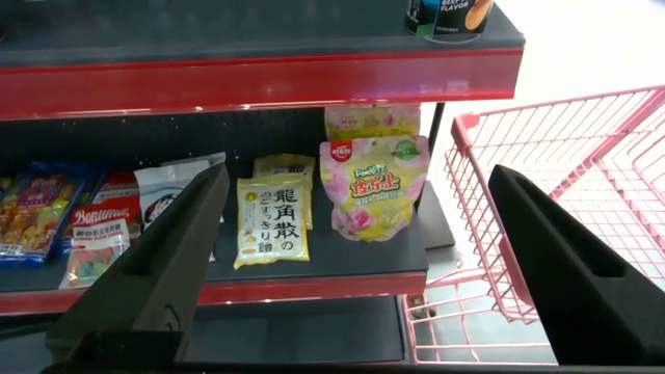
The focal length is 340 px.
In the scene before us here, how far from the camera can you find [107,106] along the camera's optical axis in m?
0.274

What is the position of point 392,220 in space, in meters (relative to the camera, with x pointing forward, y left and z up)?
(0.616, -0.115, -0.057)

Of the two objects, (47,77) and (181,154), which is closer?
(47,77)

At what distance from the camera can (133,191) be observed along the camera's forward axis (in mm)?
673

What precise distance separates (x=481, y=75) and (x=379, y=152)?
266 millimetres

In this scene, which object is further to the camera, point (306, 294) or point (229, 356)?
point (229, 356)

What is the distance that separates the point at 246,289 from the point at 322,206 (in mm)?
215

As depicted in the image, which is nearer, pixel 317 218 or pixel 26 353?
pixel 317 218

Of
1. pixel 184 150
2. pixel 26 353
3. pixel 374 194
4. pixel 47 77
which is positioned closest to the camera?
pixel 47 77

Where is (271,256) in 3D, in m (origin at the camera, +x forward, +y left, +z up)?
(0.601, 0.100, -0.118)

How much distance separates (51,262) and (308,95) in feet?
2.044

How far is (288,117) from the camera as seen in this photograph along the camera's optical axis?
0.698m

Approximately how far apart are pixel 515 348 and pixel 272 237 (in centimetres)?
86.3

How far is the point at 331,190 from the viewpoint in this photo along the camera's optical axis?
56.1 centimetres

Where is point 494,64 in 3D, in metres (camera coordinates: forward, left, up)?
(0.273, -0.134, 0.101)

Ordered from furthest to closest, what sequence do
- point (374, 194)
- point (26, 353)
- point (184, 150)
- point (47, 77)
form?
point (26, 353)
point (184, 150)
point (374, 194)
point (47, 77)

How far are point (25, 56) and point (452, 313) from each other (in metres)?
1.109

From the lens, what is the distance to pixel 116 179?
0.723 metres

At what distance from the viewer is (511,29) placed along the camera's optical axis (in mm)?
271

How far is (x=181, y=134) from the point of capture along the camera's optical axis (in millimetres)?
716

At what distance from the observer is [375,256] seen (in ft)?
2.060

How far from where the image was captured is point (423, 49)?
267 millimetres

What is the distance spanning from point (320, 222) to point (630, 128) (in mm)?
618
